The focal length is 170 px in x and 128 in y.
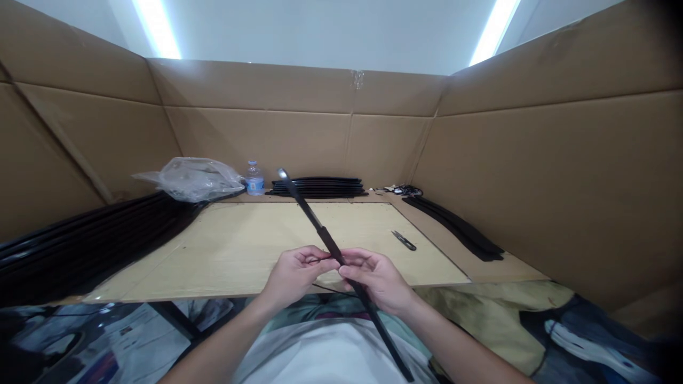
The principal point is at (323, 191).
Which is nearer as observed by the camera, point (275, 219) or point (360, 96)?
point (275, 219)

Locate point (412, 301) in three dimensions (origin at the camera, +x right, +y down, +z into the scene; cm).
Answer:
(11.7, 19.2, 22.1)

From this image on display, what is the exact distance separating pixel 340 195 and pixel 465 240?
1.527 ft

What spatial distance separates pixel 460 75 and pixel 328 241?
0.91 metres

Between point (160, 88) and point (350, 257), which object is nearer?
point (350, 257)

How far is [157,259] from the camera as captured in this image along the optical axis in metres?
0.38

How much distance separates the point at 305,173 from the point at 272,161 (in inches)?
6.66

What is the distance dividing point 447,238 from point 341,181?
471 mm

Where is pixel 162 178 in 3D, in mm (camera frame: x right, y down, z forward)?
(-473, -52, 494)

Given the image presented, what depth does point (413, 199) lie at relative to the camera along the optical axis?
75.5 cm

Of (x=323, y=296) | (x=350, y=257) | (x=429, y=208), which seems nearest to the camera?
(x=350, y=257)

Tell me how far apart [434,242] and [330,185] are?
47.1 cm

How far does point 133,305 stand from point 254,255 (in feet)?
3.41

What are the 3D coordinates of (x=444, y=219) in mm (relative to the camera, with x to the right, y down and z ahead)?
(420, 131, 589)

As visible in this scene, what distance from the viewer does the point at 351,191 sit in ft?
2.58

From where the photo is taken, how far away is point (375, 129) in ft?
2.40

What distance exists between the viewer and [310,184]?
76.3 cm

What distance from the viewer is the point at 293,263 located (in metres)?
0.25

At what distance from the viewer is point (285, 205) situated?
2.201 ft

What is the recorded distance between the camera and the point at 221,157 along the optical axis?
0.76 metres

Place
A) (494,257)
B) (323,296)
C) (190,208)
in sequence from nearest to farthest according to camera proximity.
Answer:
1. (494,257)
2. (323,296)
3. (190,208)

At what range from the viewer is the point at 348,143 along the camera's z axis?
0.76 metres

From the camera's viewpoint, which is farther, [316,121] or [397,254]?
[316,121]
